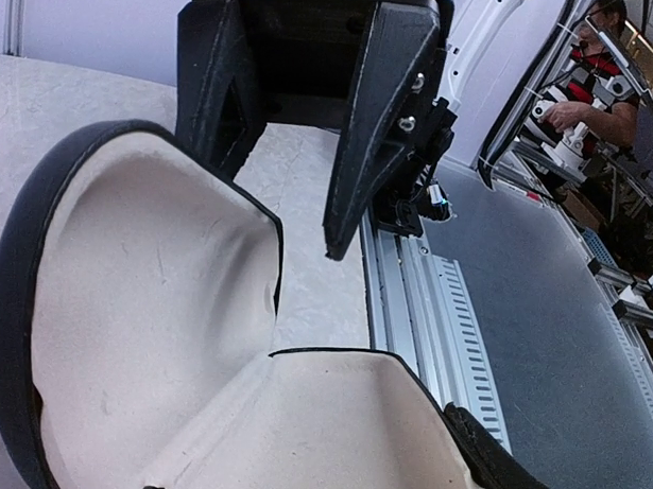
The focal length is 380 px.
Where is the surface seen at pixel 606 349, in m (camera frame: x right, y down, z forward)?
(0.422, 0.158, 0.439)

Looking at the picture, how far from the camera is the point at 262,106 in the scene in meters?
0.150

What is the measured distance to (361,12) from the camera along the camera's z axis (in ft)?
0.343

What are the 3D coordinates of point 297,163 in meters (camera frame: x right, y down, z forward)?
(-0.038, -0.108, 0.493)

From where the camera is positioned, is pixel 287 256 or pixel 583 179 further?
pixel 583 179

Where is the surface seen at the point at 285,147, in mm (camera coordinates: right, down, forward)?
(-58, -135, 510)

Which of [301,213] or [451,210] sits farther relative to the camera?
[451,210]

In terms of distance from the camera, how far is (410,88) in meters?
0.097

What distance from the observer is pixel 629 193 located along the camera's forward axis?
9.967ft

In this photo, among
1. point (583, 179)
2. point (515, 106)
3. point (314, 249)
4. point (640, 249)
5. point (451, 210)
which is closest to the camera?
point (314, 249)

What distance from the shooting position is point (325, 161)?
1.715 ft

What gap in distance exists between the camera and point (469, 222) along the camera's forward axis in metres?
0.545

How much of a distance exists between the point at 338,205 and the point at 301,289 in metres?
0.246

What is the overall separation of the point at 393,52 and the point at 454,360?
1.000 feet

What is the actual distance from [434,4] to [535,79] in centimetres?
64.8

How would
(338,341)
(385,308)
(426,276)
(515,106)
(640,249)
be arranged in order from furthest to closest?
(640,249) > (515,106) > (426,276) > (385,308) > (338,341)

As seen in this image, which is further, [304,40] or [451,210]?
[451,210]

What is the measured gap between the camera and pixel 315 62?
0.424ft

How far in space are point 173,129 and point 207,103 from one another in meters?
0.402

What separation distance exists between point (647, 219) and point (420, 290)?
11.516ft

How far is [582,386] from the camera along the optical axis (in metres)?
0.362

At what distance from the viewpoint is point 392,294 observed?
1.217 feet

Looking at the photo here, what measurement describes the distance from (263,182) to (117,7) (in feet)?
1.542
